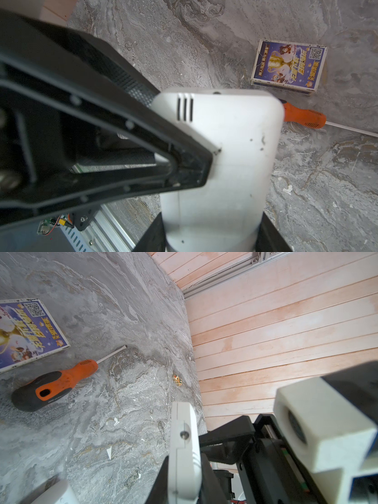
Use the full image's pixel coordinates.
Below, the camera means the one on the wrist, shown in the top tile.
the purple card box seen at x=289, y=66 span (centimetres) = 9.0
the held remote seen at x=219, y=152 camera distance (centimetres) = 6.3
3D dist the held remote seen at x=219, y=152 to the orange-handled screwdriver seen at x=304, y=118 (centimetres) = 19.4
